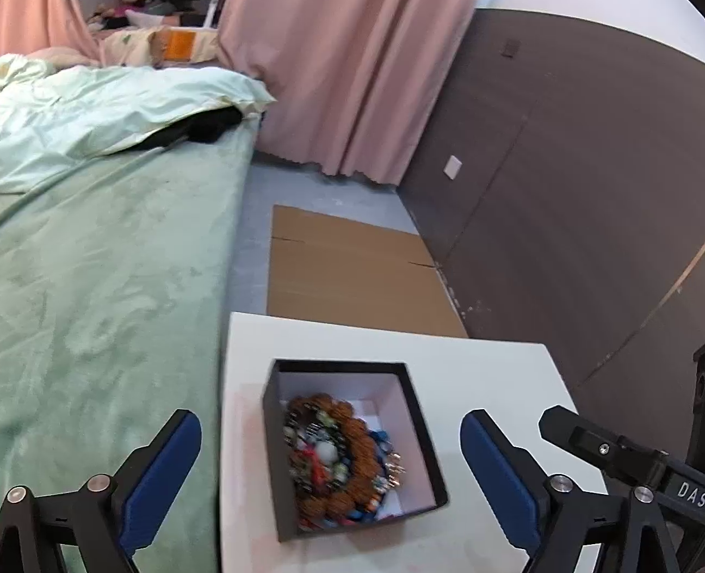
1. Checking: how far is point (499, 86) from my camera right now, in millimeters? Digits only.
1058
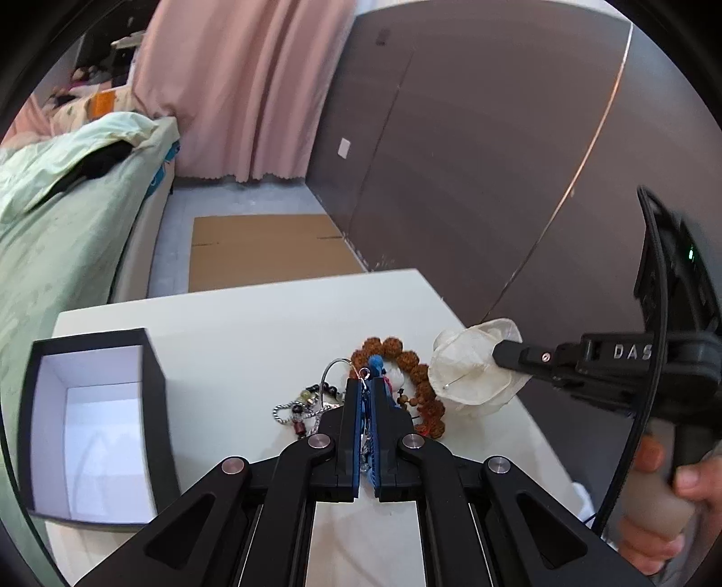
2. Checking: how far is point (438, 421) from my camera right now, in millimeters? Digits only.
199
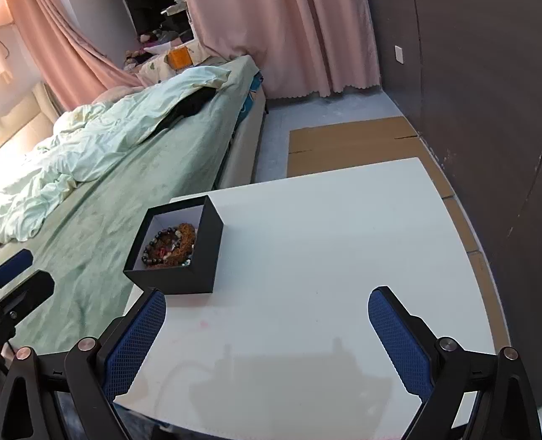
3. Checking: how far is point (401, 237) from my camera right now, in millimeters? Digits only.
273
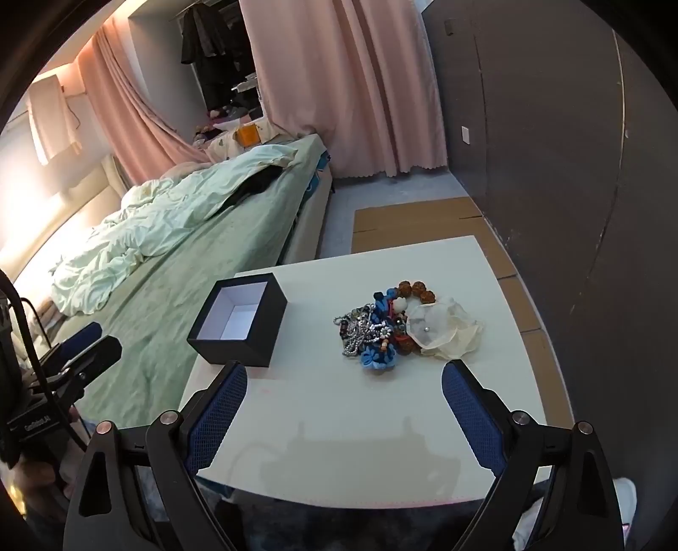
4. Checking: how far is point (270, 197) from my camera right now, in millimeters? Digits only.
762
